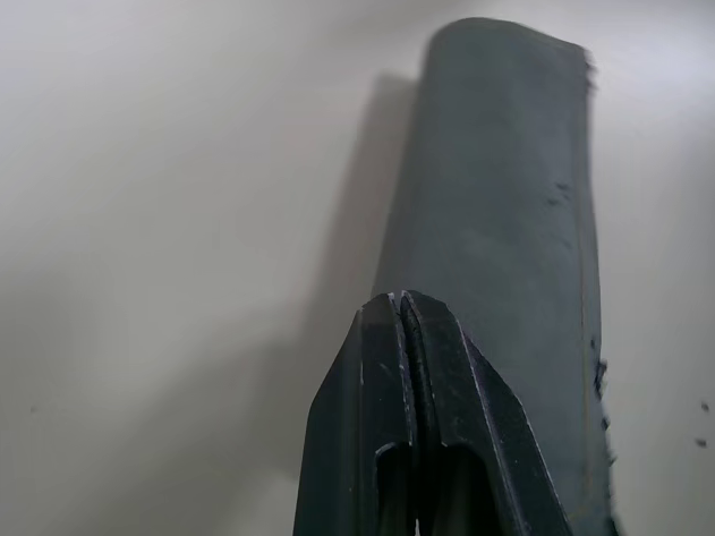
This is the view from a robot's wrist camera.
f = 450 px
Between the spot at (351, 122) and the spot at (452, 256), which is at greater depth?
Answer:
spot at (351, 122)
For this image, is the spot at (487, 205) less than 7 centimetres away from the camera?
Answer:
no
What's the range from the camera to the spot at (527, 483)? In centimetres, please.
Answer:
5.5
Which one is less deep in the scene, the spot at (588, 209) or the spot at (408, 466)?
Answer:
spot at (408, 466)
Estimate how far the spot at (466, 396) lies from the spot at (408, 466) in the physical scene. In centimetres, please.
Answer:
1.3
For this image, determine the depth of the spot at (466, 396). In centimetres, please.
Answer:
6.3
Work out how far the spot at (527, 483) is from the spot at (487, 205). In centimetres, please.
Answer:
9.0
